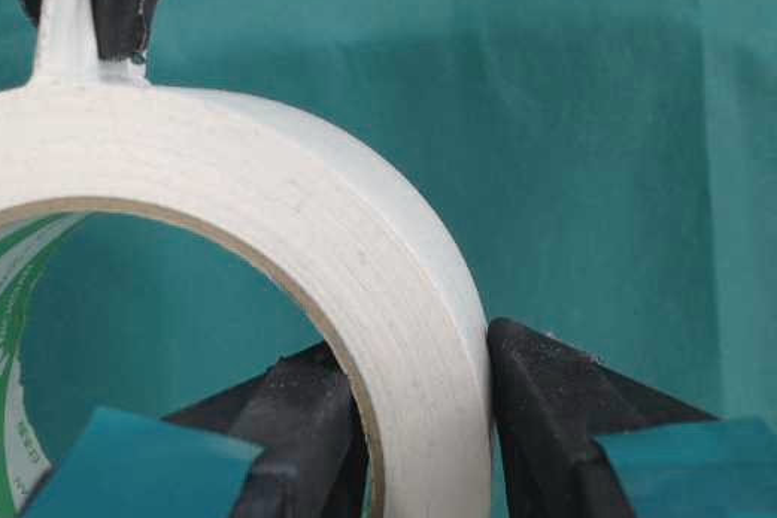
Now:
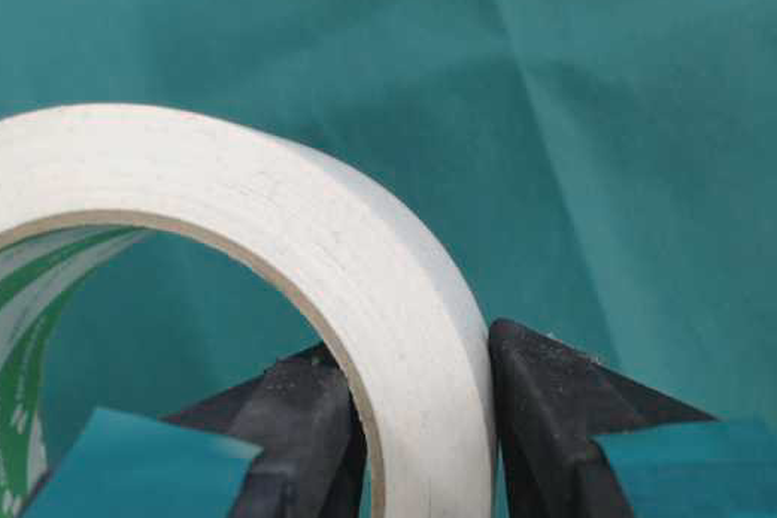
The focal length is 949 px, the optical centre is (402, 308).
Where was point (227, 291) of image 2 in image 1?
hidden
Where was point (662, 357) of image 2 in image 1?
[762, 362]
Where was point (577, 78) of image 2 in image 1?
[756, 66]
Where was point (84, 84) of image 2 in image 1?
out of view
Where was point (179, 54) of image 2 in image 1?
out of view
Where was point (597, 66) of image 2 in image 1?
out of view
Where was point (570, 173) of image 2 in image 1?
[723, 158]
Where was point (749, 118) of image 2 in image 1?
out of view
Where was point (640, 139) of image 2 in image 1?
out of view
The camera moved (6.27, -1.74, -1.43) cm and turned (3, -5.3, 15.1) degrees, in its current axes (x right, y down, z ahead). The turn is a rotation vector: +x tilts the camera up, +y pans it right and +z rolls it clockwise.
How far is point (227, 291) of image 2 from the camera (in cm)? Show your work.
In image 1: hidden, so can't triangulate
Depth by eye ≈ 33.0 cm
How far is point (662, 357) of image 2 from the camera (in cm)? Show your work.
In image 1: (762, 362)
Lens distortion: small
Corrected for the turn = (762, 362) rotated by (-3, 5.3, -15.1) degrees = (875, 303)
Disparity in x = 875 − 662 = 213 px
Pixels from centre = 875 − 402 = 473 px
Depth = (focal length × move right − pixels from centre × move ahead) ÷ disparity = (949 × 6.27 − 473 × (-1.43)) ÷ 213 = (5950.23 − (-676.39)) ÷ 213 = 6626.62 ÷ 213 = 31.1 cm
